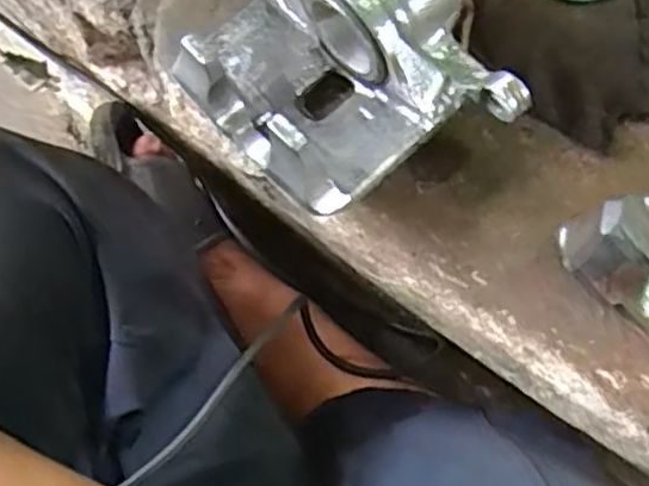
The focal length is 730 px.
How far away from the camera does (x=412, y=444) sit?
40.5 centimetres

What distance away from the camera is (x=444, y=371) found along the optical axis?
0.568 metres

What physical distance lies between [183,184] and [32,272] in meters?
0.194

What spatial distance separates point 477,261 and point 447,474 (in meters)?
0.112

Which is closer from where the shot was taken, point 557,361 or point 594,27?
point 557,361

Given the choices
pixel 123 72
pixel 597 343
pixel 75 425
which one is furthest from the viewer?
pixel 123 72

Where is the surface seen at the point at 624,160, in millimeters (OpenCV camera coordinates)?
(159, -44, 376)

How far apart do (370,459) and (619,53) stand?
0.268 meters

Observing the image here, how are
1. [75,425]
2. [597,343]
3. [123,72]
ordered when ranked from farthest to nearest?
1. [123,72]
2. [75,425]
3. [597,343]

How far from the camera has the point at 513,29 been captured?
0.407 meters

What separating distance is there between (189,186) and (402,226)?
0.225 meters

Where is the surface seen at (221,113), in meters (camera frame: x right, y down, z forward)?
(-0.052, -0.065, 0.366)

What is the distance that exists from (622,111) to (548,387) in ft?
0.507

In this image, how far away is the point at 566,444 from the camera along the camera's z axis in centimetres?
45.8

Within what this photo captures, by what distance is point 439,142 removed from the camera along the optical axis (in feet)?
1.266

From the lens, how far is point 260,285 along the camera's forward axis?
0.541m

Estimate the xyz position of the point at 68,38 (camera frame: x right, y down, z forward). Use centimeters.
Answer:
(-19.0, -15.2, 54.5)

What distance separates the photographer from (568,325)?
1.150 feet

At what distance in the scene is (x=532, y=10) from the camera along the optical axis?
1.336 ft

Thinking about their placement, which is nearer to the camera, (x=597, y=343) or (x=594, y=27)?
(x=597, y=343)

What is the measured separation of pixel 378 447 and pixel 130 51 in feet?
1.147

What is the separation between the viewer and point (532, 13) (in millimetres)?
407
